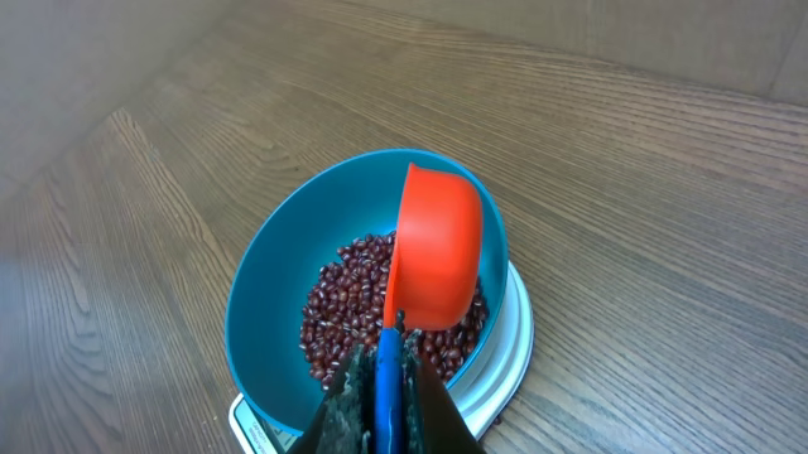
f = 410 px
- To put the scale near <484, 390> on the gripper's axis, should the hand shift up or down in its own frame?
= down
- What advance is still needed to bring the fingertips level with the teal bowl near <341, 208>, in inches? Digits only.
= 7.7
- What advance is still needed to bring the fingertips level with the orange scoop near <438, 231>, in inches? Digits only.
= 2.2
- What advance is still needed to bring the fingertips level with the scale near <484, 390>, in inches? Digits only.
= 3.8
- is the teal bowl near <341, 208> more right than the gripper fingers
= no
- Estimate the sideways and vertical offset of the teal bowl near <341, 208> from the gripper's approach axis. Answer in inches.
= 1.7 left and 1.5 down
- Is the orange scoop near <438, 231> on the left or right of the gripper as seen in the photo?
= right
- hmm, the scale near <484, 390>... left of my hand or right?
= right
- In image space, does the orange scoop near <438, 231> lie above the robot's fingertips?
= yes
